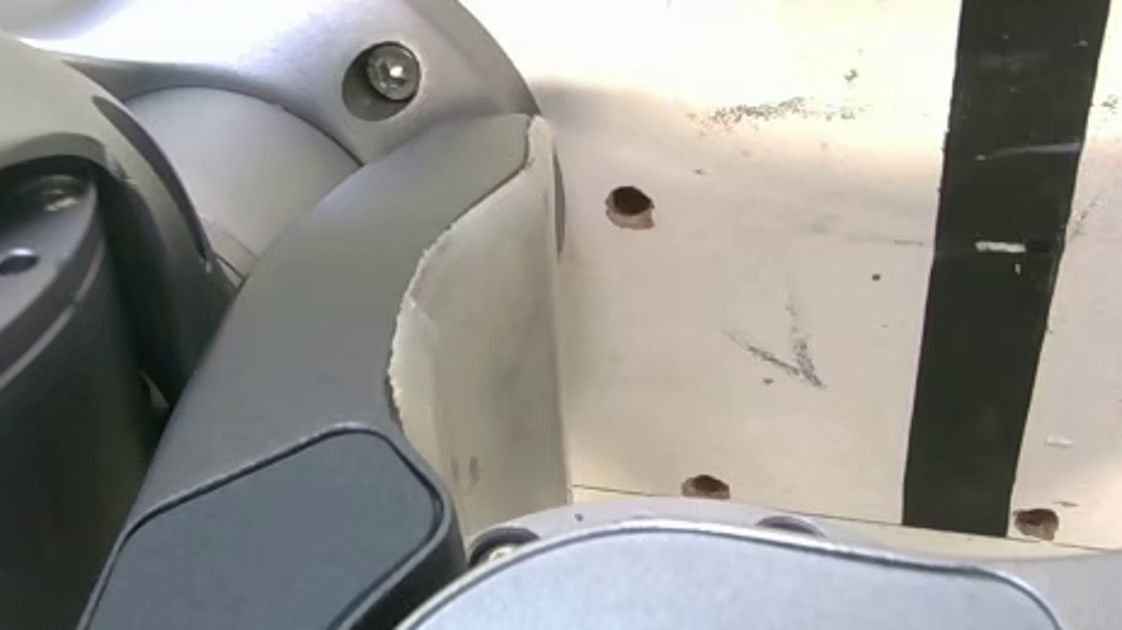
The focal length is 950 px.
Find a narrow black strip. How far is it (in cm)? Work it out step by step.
Pixel: (1026, 117)
Opposite edges: (953, 93), (1086, 119)
Span in pixels = sqrt((1086 - 953)^2 + (119 - 93)^2) = 136 px
Real span: about 2.0 cm
Distance from the camera = focal length * real span / span in pixels = 950 * 2.0 / 136 = 14.0 cm
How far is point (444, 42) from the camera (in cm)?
15.4
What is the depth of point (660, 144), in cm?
16.4
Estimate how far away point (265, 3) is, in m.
0.15
